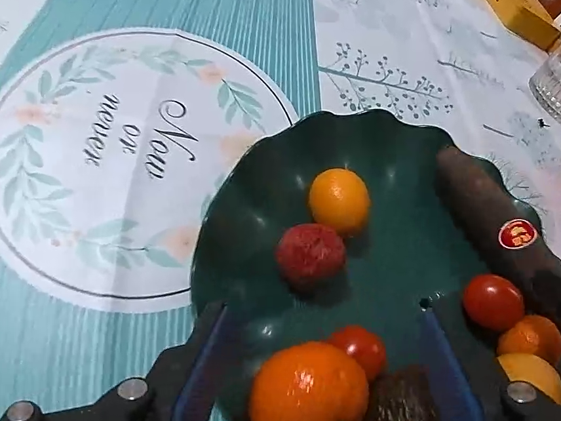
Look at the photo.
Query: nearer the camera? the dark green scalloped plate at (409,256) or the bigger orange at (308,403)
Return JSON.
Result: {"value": "bigger orange"}
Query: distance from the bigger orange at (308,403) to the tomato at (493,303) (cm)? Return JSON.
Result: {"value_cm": 12.7}
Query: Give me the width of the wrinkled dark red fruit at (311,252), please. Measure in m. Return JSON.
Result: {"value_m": 0.031}
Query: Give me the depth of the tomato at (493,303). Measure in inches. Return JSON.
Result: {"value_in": 8.0}
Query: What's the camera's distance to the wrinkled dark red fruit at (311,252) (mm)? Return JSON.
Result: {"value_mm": 181}
